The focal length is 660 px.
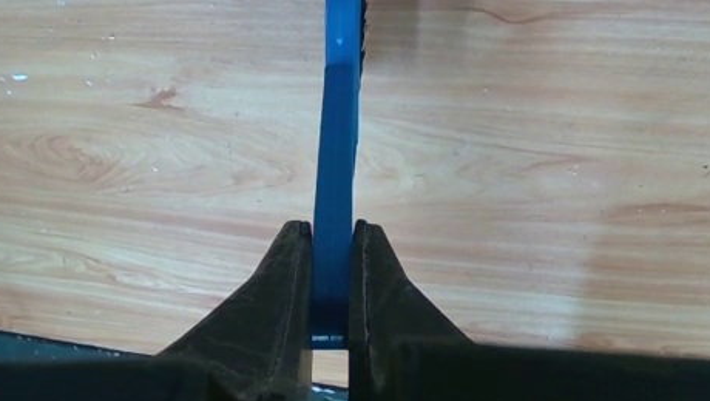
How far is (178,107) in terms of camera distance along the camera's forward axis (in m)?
0.303

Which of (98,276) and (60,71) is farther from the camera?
(98,276)

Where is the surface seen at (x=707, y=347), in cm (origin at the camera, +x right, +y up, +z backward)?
(17.1, -7.1, -33.1)

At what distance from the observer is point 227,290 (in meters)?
0.382

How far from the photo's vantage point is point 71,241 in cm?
38.3

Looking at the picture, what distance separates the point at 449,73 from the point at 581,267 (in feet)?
0.387

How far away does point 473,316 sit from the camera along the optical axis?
1.155ft

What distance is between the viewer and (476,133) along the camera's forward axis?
0.915ft

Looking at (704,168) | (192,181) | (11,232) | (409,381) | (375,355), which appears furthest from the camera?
(11,232)

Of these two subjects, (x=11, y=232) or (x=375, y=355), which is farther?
(x=11, y=232)

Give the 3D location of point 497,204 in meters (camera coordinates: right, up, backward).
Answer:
(0.064, -0.001, -0.300)

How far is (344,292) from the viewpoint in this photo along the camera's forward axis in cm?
11.2

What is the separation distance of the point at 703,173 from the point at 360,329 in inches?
9.04

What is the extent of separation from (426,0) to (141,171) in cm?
17.4

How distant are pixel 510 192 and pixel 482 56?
6.8 cm

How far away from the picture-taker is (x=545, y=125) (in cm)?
26.9

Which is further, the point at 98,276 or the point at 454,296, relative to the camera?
the point at 98,276

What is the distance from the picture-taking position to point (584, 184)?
284mm

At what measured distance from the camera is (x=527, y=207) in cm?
29.9

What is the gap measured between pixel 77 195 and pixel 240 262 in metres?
0.096

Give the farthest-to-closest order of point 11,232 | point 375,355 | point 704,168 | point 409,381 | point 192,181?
point 11,232 → point 192,181 → point 704,168 → point 375,355 → point 409,381

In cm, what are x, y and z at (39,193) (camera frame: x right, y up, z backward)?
(-17.6, 0.4, -36.2)

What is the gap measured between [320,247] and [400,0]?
0.153 metres
